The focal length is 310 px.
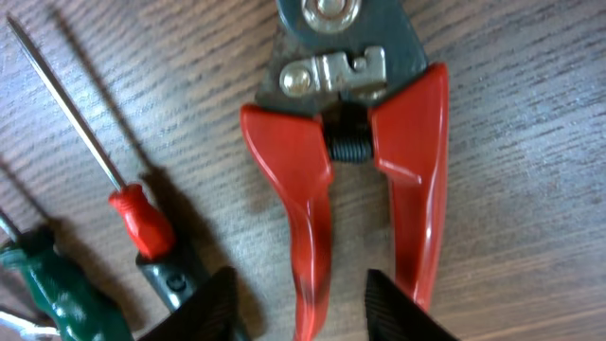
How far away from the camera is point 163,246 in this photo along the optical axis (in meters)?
0.10

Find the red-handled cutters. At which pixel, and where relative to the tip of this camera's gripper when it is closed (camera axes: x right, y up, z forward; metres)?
(309, 175), offset (0.003, 0.033, -0.014)

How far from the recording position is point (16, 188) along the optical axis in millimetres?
108

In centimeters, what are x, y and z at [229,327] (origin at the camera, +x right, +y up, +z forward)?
(-2.0, -4.5, 8.7)

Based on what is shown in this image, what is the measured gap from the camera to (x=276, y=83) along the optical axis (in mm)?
76

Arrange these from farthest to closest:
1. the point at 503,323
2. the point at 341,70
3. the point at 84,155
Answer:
the point at 503,323
the point at 84,155
the point at 341,70

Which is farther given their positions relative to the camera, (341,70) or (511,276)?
(511,276)

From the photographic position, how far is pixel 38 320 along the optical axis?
142 mm

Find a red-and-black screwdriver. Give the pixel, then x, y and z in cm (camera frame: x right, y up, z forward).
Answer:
(142, 223), at (-5.0, -1.7, 9.6)

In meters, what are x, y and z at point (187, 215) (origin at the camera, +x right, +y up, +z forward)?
(-0.040, -0.017, 0.110)

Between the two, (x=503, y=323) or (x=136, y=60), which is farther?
(x=503, y=323)

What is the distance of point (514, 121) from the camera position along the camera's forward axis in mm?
87

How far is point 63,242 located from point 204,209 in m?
0.06

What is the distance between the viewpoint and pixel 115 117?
9.3 cm

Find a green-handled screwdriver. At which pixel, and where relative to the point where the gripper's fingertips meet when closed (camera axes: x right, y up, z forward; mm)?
(57,283), offset (-91, -8, 20)

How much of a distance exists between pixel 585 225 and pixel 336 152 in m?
0.09

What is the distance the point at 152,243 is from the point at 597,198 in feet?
0.47

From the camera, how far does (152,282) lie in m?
0.10

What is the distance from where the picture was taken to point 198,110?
9.0 centimetres

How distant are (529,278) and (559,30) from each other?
0.289 feet
